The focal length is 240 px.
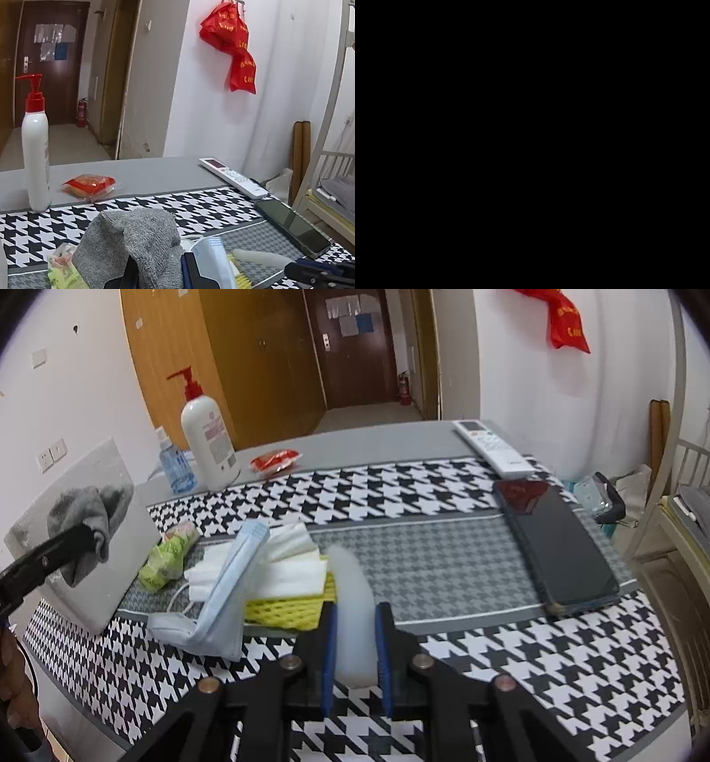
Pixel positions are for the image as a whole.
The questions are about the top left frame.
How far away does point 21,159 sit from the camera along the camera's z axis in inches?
83.66

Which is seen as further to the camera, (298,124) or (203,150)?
(298,124)

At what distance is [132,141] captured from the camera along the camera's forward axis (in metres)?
1.959

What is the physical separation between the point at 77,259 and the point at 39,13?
396.1cm

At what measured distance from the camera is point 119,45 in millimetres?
2525

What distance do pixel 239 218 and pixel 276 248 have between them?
0.290 ft

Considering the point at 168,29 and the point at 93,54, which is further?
the point at 93,54

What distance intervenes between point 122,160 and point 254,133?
5.005 ft

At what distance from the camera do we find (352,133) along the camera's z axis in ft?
5.904

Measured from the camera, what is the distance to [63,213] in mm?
312

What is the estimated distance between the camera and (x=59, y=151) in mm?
2457

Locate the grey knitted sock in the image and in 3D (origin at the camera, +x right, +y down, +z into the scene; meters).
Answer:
[135, 249], at (-0.016, 0.041, 0.085)

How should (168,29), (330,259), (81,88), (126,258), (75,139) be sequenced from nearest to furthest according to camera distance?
(126,258) → (330,259) → (168,29) → (75,139) → (81,88)

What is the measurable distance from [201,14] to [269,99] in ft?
2.933

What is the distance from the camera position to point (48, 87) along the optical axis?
324.9 centimetres

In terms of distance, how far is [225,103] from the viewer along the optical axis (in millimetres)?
1604

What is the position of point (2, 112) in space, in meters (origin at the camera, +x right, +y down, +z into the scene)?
(-2.005, -0.505, 2.223)

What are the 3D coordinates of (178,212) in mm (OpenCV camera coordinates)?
(1, 110, 377)
